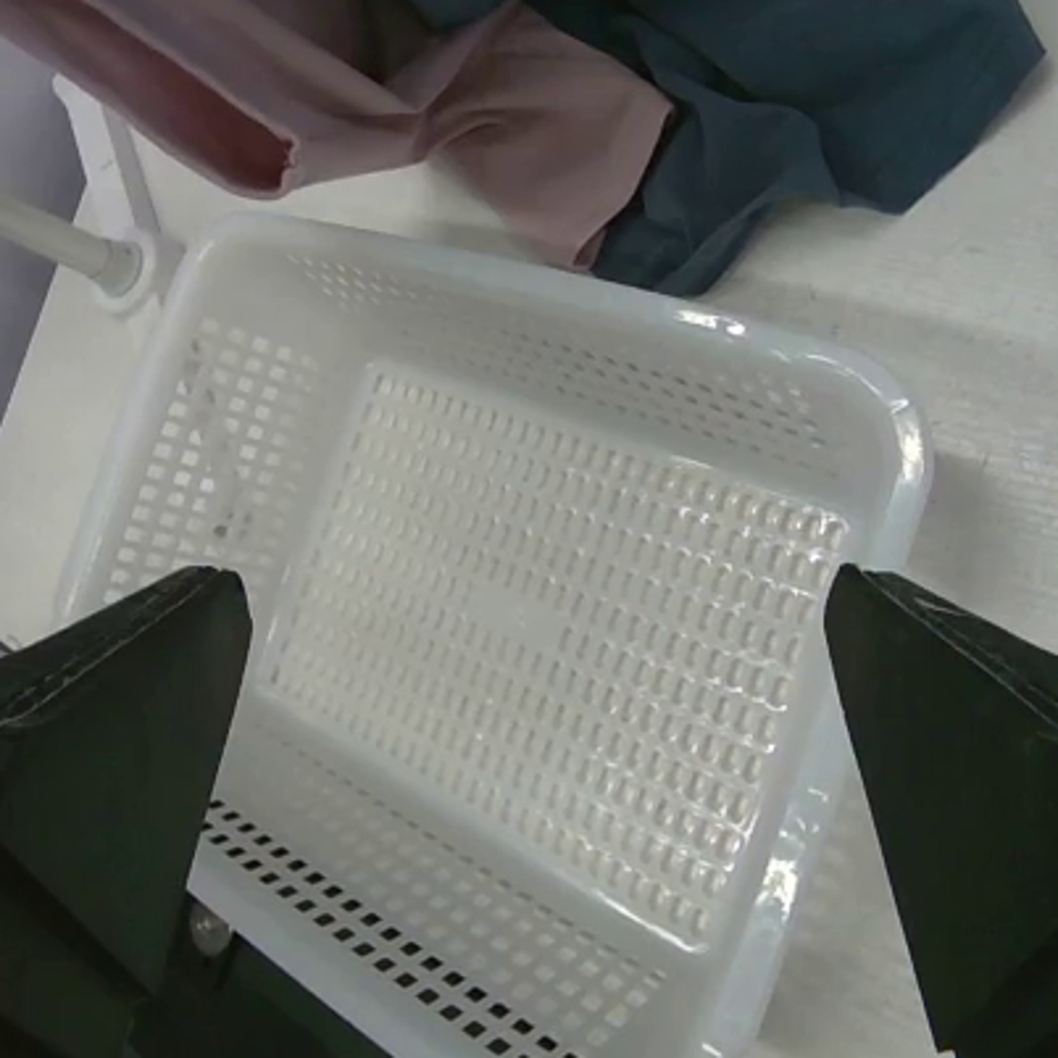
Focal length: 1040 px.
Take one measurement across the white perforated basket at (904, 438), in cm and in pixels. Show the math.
Real span ≈ 26.6 cm
Opposite edges: (354, 1025), (572, 274)
Span in pixels = √((572 - 354)² + (1025 - 274)²) = 782 px
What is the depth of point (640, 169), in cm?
45.6
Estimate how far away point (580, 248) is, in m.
0.471
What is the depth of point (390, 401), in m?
0.525
